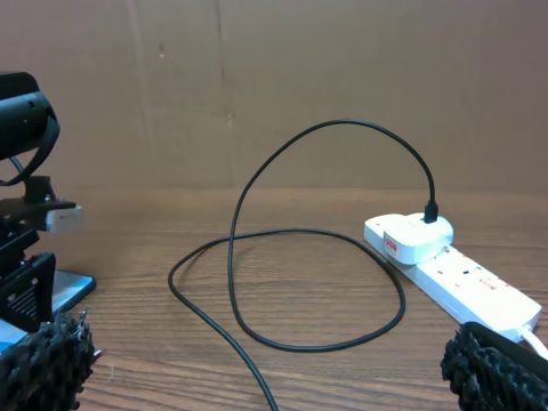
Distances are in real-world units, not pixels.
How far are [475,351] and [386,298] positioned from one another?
0.994 ft

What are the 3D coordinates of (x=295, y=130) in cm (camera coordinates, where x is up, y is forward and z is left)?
(12.1, 60.1, -3.4)

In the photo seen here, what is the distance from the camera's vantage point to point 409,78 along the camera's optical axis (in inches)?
21.39

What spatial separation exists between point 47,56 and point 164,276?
0.452 m

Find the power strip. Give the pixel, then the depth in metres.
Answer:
(468, 283), 0.348 metres

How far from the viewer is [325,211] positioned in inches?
21.83

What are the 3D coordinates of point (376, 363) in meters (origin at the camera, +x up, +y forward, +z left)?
(-0.131, 0.305, -0.085)

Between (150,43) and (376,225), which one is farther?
(150,43)

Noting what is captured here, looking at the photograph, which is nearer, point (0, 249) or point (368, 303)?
point (0, 249)

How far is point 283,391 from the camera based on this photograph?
28.8 centimetres

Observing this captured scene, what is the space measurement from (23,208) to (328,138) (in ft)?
1.390

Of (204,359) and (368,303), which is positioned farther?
(368,303)

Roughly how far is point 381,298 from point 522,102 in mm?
386

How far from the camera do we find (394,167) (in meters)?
0.602

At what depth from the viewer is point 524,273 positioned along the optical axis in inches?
15.70

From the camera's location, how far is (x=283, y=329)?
1.134 feet

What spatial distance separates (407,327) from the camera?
13.34 inches

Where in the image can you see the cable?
[247, 247]

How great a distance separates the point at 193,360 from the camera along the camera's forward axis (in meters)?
0.319

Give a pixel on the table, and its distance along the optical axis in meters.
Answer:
[274, 381], 0.295 meters
